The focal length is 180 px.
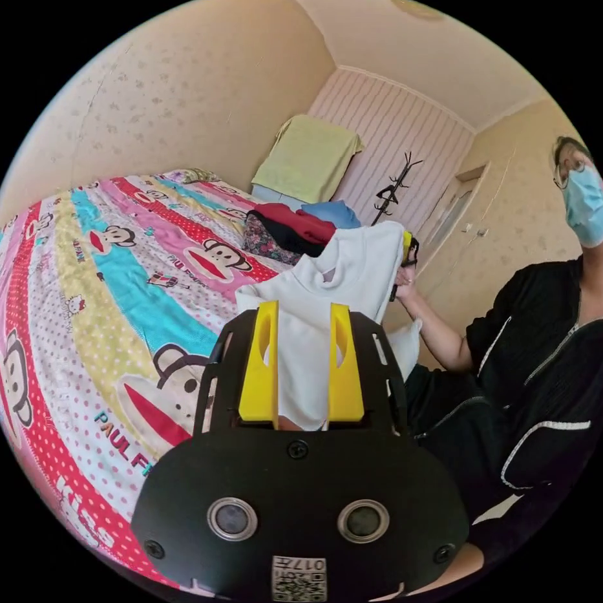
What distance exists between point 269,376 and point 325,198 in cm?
246.2

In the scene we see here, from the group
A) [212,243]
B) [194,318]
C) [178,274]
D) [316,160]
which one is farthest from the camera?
[316,160]

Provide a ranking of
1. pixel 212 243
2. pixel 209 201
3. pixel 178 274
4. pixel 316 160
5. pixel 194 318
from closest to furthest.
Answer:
1. pixel 194 318
2. pixel 178 274
3. pixel 212 243
4. pixel 209 201
5. pixel 316 160

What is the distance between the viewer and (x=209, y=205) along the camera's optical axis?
0.883 m

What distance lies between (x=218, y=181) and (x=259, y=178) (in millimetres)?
883

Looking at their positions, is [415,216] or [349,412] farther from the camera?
[415,216]

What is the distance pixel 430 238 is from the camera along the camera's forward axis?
2.051 meters

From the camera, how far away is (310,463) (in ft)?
0.134

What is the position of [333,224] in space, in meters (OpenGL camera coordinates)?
(0.149, 0.367, -0.824)

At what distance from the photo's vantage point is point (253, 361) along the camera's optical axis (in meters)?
0.081

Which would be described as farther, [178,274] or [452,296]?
[452,296]

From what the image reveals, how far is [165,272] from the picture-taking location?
1.315 feet

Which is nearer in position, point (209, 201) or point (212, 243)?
point (212, 243)

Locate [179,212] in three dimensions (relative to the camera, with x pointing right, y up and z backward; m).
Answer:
(-0.560, 0.409, -0.678)

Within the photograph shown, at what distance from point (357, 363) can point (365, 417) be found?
2.6cm

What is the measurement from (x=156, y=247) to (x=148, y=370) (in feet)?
1.368

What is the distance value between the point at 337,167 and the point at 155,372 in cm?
248.7

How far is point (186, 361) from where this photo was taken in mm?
262

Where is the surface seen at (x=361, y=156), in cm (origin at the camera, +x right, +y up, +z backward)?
(82.4, 205.0, -202.2)

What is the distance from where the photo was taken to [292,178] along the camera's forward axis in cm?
197.8

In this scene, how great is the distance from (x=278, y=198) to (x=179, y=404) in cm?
243.3

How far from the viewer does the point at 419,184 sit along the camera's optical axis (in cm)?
192.9

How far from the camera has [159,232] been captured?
1.665ft
